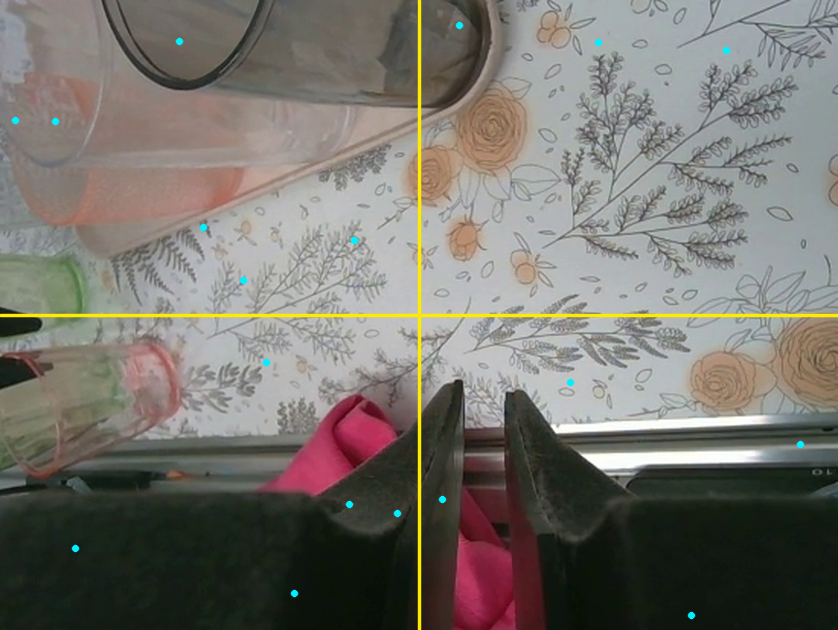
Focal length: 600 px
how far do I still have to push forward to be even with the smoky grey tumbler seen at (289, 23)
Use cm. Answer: 9.7
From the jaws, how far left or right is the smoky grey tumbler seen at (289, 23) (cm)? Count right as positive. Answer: -5.7
